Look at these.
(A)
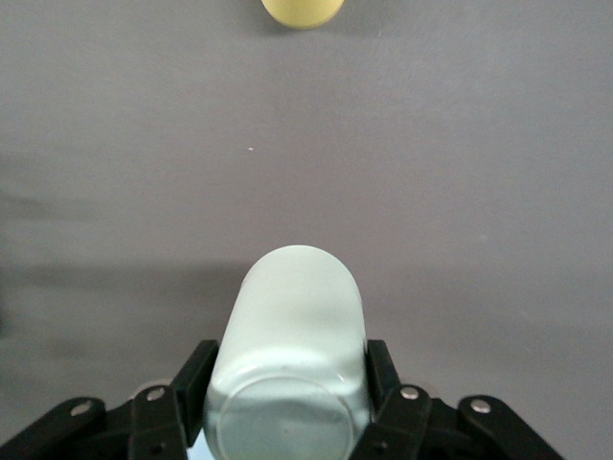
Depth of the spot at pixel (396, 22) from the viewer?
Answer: It's 0.311 m away.
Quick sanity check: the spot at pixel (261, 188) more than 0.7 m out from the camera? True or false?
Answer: False
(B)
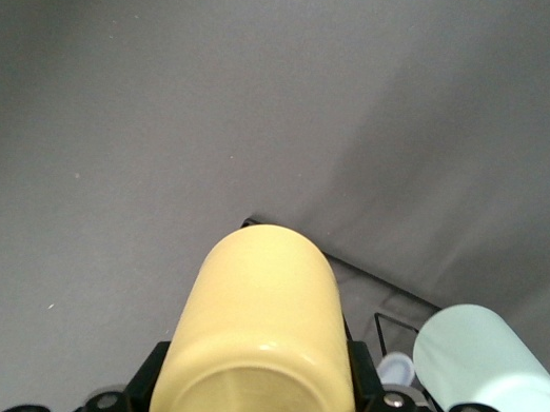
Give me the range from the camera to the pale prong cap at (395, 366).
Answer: Roughly 0.218 m.
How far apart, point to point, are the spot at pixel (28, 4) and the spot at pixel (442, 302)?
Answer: Somewhere around 0.436 m.
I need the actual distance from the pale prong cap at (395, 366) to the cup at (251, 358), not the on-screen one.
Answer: Roughly 0.139 m.
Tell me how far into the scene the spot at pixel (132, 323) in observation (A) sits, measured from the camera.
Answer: The camera is 0.367 m from the spot at pixel (132, 323) in observation (A).
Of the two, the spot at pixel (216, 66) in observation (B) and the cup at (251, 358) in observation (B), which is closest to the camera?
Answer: The cup at (251, 358) in observation (B) is closest.
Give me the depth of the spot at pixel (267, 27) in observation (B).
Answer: It's roughly 0.336 m from the lens.
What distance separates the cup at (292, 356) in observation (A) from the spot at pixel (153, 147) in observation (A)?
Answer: Around 0.277 m, point to point.
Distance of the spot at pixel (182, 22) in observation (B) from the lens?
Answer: Roughly 0.337 m.
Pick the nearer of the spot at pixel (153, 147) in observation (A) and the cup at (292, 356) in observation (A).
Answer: Going with the cup at (292, 356) in observation (A).
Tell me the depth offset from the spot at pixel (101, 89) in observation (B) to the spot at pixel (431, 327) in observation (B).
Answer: About -0.049 m.
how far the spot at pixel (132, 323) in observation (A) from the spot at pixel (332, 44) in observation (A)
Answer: Straight line: 0.323 m.
